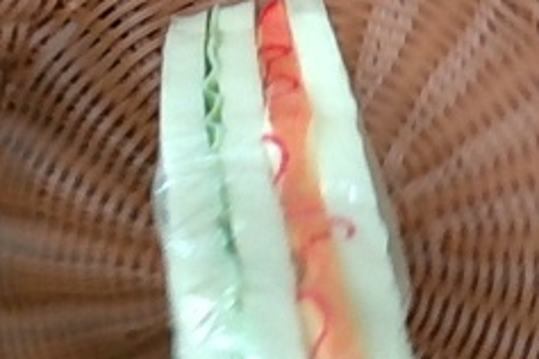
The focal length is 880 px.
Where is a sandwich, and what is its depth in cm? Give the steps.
Pixel: (287, 285)
Edge pixels: (168, 317), (406, 280)
Apparent size = sqrt((406 - 168)^2 + (317 - 280)^2) = 241 px
Real size ≈ 5.4 cm
Distance = focal length * real size / apparent size = 880 * 5.4 / 241 = 19.7 cm
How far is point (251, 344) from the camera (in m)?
0.182
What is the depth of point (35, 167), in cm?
27.8
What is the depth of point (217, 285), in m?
0.194
